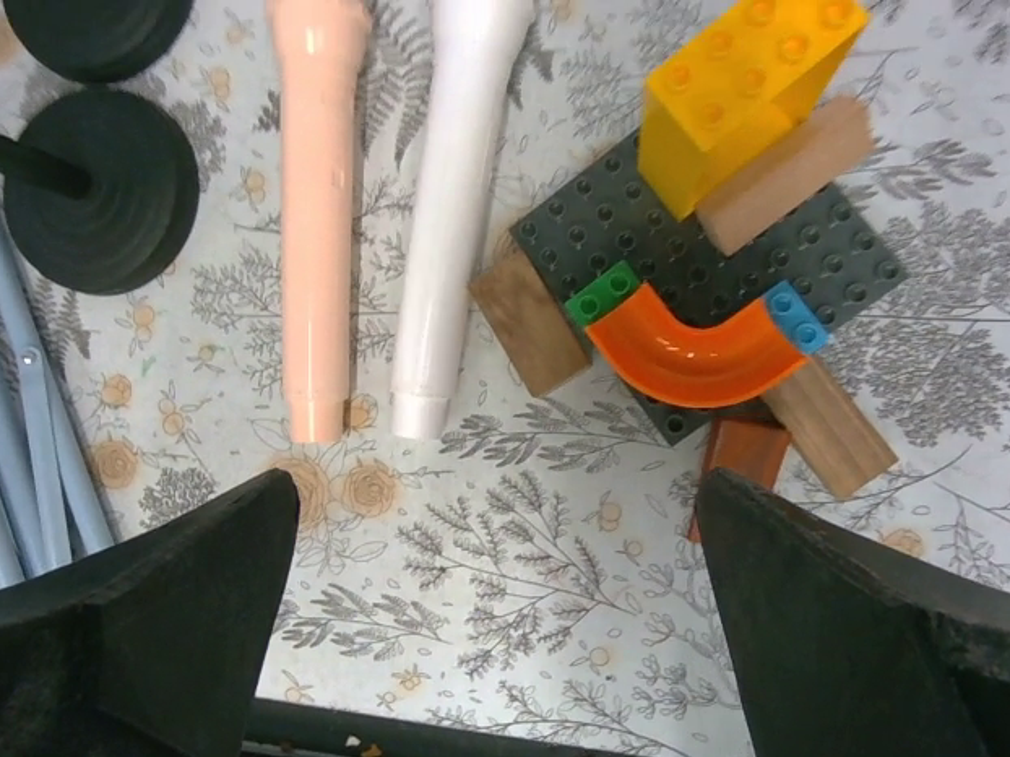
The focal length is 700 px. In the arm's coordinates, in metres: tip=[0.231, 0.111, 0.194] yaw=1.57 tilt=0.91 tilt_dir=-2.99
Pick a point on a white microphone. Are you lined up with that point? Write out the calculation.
White microphone: at (452, 187)
Going straight down, the gripper lands at: (574, 442)
Gap right in the picture ≈ -0.051 m
Gap up in the picture ≈ 0.115 m
Picture right, in the arm's axes = (cos(yaw), sin(yaw)) = (cos(1.57), sin(1.57)) = (0.001, 1.000)
Picture up, in the arm's axes = (-sin(yaw), cos(yaw)) = (-1.000, 0.001)
Move = gap right · picture right + gap up · picture up = -0.051 · (0.001, 1.000) + 0.115 · (-1.000, 0.001) = (-0.115, -0.051) m
Goal = tip + move = (0.231, 0.111) + (-0.115, -0.051) = (0.116, 0.060) m
Length of the move = √((-0.115)² + (-0.051)²) = 0.126 m
Lined up (within 0.02 m)? 0.126 ≥ 0.02, so no
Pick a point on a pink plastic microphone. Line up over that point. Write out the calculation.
Pink plastic microphone: at (304, 49)
Going straight down, the gripper lands at: (574, 442)
Gap right in the picture ≈ -0.118 m
Gap up in the picture ≈ 0.180 m
Picture right, in the arm's axes = (cos(yaw), sin(yaw)) = (cos(1.57), sin(1.57)) = (0.001, 1.000)
Picture up, in the arm's axes = (-sin(yaw), cos(yaw)) = (-1.000, 0.001)
Move = gap right · picture right + gap up · picture up = -0.118 · (0.001, 1.000) + 0.180 · (-1.000, 0.001) = (-0.180, -0.118) m
Goal = tip + move = (0.231, 0.111) + (-0.180, -0.118) = (0.051, -0.007) m
Length of the move = √((-0.180)² + (-0.118)²) = 0.215 m
Lined up to begin with (within 0.02 m)? 0.215 ≥ 0.02, so no
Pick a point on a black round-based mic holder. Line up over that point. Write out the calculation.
Black round-based mic holder: at (104, 239)
Going straight down, the gripper lands at: (574, 442)
Gap right in the picture ≈ -0.239 m
Gap up in the picture ≈ 0.104 m
Picture right, in the arm's axes = (cos(yaw), sin(yaw)) = (cos(1.57), sin(1.57)) = (0.001, 1.000)
Picture up, in the arm's axes = (-sin(yaw), cos(yaw)) = (-1.000, 0.001)
Move = gap right · picture right + gap up · picture up = -0.239 · (0.001, 1.000) + 0.104 · (-1.000, 0.001) = (-0.104, -0.239) m
Goal = tip + move = (0.231, 0.111) + (-0.104, -0.239) = (0.127, -0.128) m
Length of the move = √((-0.104)² + (-0.239)²) = 0.261 m
Lined up to begin with (within 0.02 m)? 0.261 ≥ 0.02, so no
